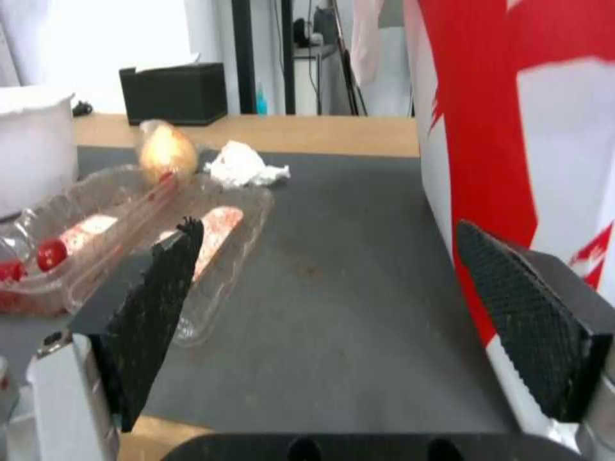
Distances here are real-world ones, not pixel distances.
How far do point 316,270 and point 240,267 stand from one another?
67 mm

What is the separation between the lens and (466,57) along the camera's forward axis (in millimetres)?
155

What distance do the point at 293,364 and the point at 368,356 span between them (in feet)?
0.15

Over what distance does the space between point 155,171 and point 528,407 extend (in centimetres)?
43.1

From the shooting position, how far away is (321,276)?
26.0 centimetres

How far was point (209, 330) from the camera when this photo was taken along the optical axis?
217 millimetres

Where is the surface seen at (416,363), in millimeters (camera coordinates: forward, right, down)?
(188, 65, 61)

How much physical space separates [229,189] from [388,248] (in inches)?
8.30

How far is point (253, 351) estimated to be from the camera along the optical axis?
0.20m

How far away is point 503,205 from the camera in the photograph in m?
0.15

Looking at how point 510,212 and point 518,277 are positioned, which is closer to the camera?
point 518,277

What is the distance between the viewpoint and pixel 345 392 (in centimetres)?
17.6

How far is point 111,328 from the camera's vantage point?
3.08 inches

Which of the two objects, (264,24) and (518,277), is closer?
(518,277)

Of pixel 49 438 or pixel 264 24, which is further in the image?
pixel 264 24

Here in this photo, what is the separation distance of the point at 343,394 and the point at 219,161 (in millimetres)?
328

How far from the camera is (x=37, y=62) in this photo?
89.3 cm

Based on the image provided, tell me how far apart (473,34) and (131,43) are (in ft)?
2.99

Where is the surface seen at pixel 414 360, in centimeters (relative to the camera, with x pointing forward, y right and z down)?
(18.9, 6.4, 6.0)

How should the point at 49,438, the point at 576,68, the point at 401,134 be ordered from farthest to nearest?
1. the point at 401,134
2. the point at 576,68
3. the point at 49,438

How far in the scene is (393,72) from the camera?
2.73 m

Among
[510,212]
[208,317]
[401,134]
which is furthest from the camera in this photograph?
[401,134]

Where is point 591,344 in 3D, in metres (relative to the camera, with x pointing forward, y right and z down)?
(0.069, 0.062, 0.019)
